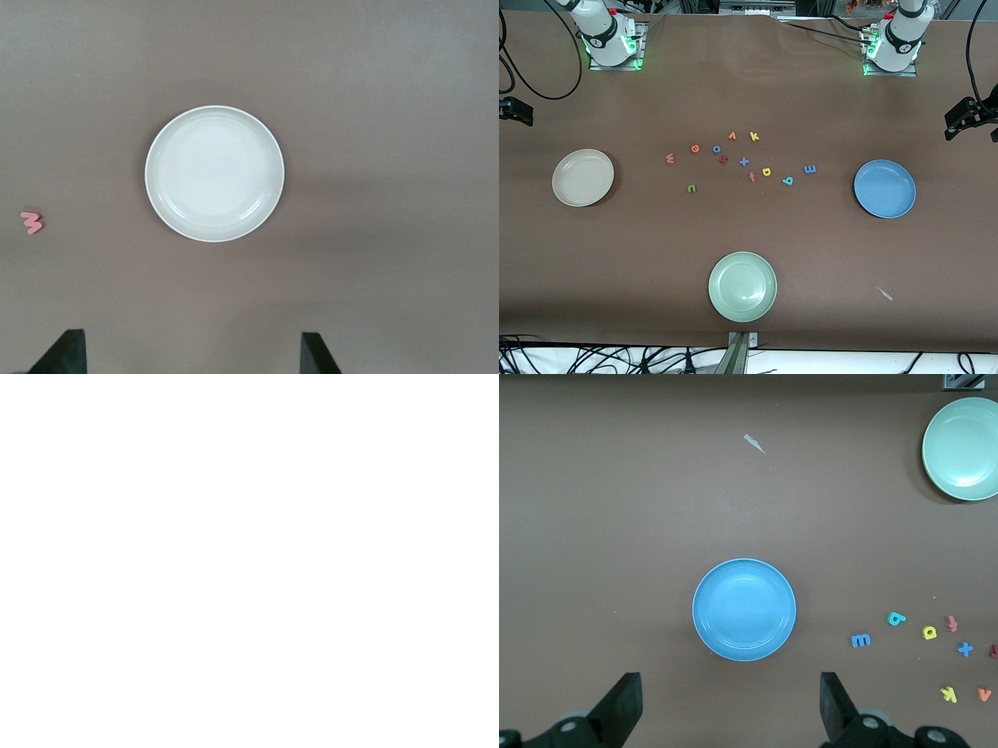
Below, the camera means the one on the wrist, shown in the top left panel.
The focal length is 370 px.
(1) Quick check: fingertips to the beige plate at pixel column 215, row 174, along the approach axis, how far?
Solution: About 38.7 centimetres along the axis.
